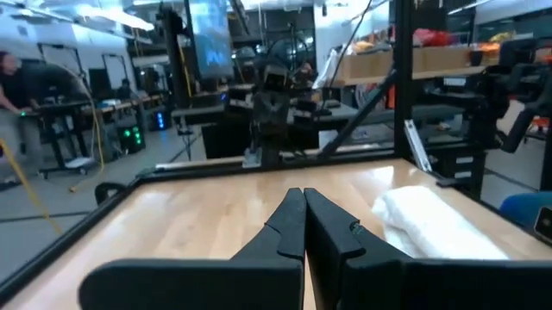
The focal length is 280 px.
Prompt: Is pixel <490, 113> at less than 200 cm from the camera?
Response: Yep

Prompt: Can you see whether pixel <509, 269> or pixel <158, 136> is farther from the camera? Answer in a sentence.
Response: For pixel <509, 269> versus pixel <158, 136>, the deeper object is pixel <158, 136>.

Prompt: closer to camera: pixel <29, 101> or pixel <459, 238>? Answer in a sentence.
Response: The nearer to the camera, of pixel <29, 101> and pixel <459, 238>, is pixel <459, 238>.

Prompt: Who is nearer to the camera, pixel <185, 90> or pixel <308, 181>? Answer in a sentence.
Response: In this photo, of pixel <185, 90> and pixel <308, 181>, the one closer to the camera is pixel <308, 181>.

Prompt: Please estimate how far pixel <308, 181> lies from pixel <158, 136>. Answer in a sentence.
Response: Measured point to point, pixel <308, 181> and pixel <158, 136> are 531.2 cm apart.

